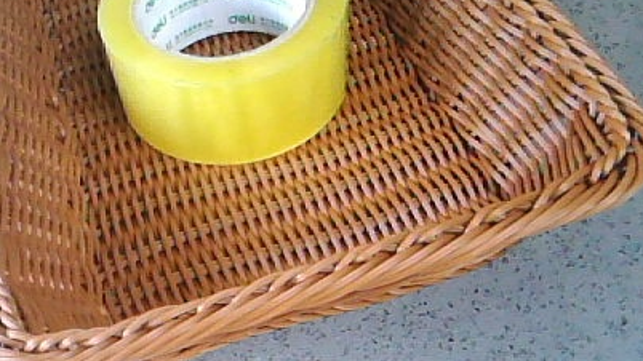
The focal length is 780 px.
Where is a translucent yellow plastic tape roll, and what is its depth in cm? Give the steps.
Position in the image: (239, 109)
Edges: (106, 46), (346, 46)
Apparent span = 346 - 106 = 240 px
Physical span ~ 10.3 cm
Depth = focal length * physical span / apparent span = 780 * 10.3 / 240 = 33.5 cm
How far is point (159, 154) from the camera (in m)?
0.363
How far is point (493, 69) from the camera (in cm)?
33.5
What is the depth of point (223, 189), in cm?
34.6
